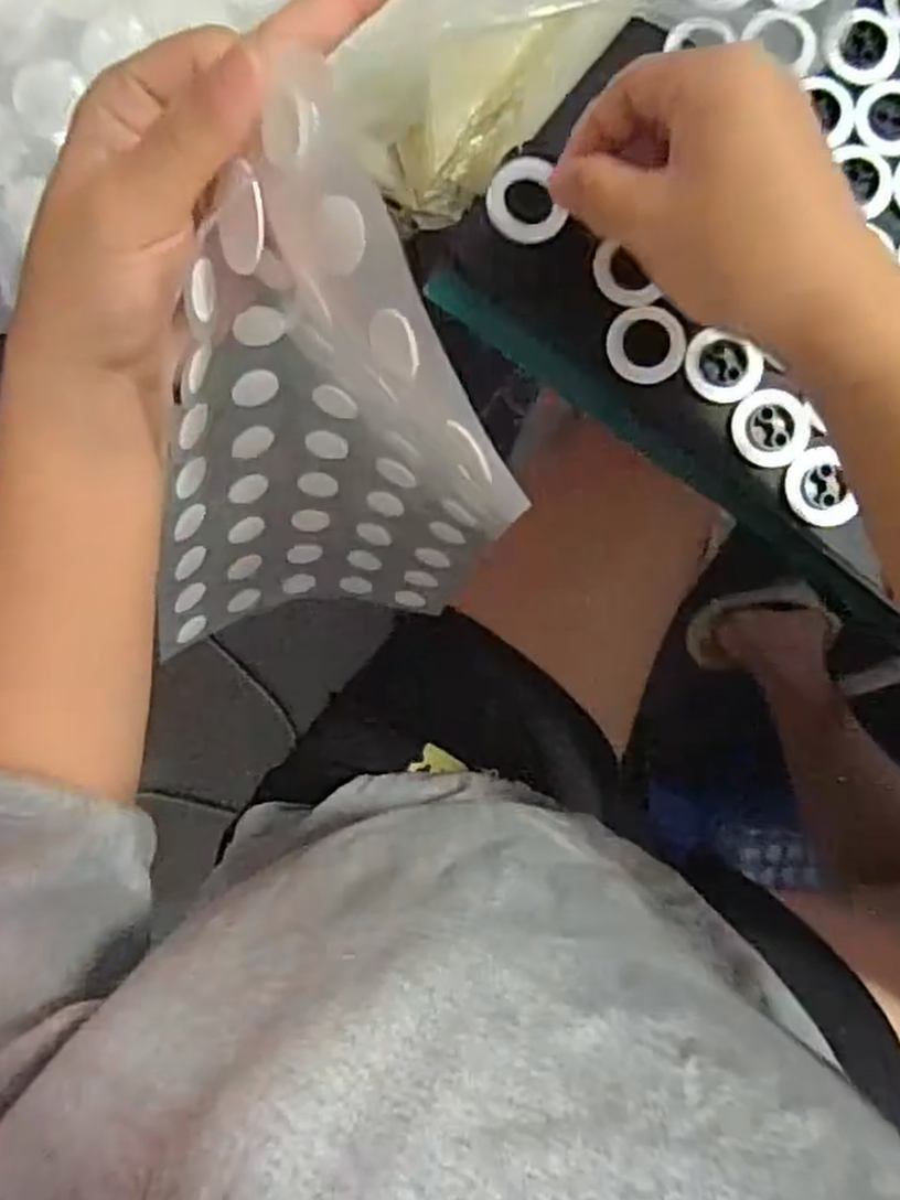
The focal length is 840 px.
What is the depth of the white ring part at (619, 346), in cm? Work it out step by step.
Edges: (605, 344), (687, 344)
True span ≈ 3.0 cm
Span in the image = 687 − 605 = 82 px
Distance from the camera = focal length × true span ÷ span in the image = 840 × 3.0 ÷ 82 = 30.7 cm
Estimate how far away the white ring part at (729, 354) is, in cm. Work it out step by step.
Edges: (683, 365), (764, 365)
True span ≈ 2.9 cm
Span in the image = 764 − 683 = 81 px
Distance from the camera = focal length × true span ÷ span in the image = 840 × 2.9 ÷ 81 = 30.1 cm
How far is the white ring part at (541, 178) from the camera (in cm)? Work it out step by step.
Edges: (526, 155), (526, 245)
True span ≈ 3.1 cm
Span in the image = 245 − 155 = 90 px
Distance from the camera = focal length × true span ÷ span in the image = 840 × 3.1 ÷ 90 = 28.9 cm
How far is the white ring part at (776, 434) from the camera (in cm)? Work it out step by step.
Edges: (730, 428), (812, 428)
True span ≈ 3.0 cm
Span in the image = 812 − 730 = 82 px
Distance from the camera = focal length × true span ÷ span in the image = 840 × 3.0 ÷ 82 = 30.7 cm
